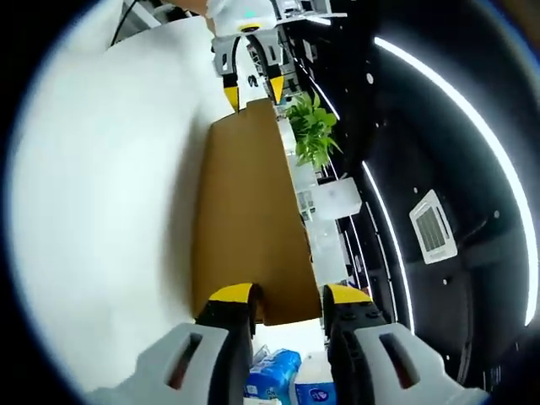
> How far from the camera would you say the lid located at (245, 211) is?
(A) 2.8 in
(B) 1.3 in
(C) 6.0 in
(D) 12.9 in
(C)
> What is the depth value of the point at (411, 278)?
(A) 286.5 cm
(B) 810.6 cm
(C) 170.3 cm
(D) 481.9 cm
(A)
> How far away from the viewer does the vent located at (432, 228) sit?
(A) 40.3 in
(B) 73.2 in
(B)
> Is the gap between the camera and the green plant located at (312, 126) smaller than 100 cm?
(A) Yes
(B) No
(A)
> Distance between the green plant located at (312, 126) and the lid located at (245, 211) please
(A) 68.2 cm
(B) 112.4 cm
(A)
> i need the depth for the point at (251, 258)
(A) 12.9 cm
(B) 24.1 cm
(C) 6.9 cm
(A)
